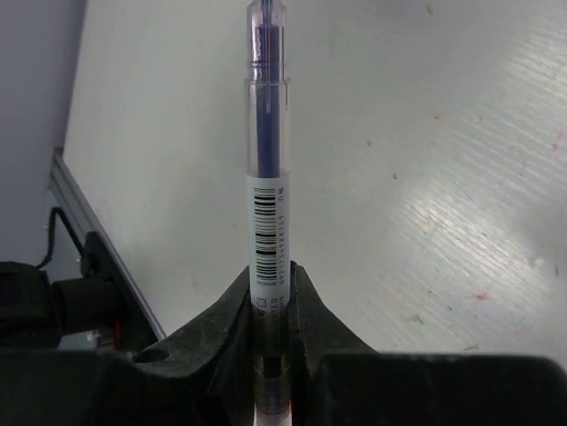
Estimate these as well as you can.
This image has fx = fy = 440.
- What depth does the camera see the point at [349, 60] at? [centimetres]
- 26.3 centimetres
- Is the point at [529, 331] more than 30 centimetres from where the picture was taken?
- nope
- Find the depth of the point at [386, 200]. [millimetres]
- 247 millimetres
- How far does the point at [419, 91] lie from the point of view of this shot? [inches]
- 9.1 inches
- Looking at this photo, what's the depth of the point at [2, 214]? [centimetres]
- 69.4 centimetres
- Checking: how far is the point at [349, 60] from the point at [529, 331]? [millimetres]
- 177 millimetres
